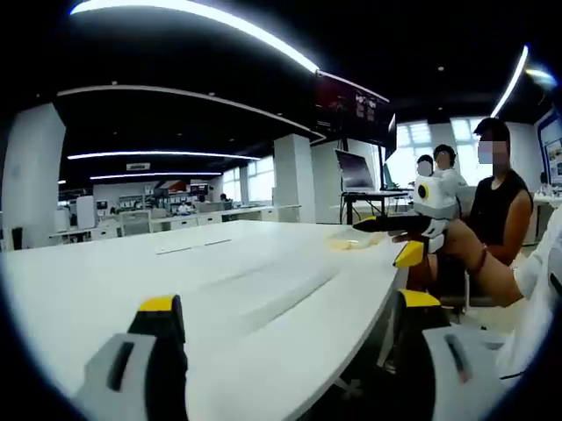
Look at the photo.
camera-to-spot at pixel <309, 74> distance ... 239 cm
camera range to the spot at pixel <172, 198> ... 492 cm
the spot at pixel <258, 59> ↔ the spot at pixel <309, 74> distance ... 90 cm
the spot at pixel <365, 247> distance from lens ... 43 cm
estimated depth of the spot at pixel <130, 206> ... 436 cm
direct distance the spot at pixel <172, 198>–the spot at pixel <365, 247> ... 582 cm
